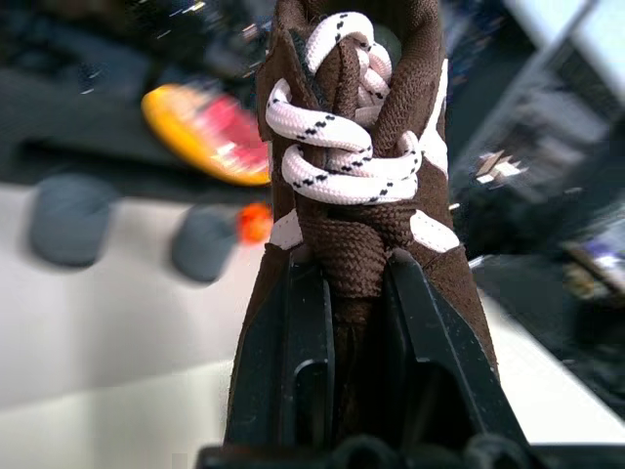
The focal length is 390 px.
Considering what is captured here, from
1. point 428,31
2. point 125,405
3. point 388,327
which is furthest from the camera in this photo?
point 125,405

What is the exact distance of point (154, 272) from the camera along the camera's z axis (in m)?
0.366

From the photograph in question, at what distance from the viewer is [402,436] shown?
0.063 metres

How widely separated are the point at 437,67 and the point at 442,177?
35 mm

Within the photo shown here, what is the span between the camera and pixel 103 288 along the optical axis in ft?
1.055

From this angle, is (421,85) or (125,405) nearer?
(421,85)

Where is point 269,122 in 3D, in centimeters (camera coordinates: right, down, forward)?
(-0.9, -2.4, 8.1)

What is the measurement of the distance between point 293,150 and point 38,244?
0.950 ft

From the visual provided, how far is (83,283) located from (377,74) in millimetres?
311

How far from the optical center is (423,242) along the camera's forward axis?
0.091 metres

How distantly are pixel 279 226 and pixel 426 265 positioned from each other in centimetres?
3.7

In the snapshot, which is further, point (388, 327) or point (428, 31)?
point (428, 31)

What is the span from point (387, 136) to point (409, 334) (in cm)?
4.3

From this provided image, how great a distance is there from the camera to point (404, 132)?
0.285 ft

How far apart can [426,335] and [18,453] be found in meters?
0.252

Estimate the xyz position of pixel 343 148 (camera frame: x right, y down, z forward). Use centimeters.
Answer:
(0.6, -1.7, 7.7)

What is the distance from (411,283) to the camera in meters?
0.073

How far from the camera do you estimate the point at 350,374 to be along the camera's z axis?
7.2 centimetres

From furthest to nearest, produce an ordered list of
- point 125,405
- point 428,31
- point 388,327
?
point 125,405 > point 428,31 > point 388,327

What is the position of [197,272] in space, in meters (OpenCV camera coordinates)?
(-0.107, 0.034, 0.360)

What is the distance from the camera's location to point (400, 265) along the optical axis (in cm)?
7.8

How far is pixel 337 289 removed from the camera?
7.4cm

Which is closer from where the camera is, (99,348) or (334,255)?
(334,255)
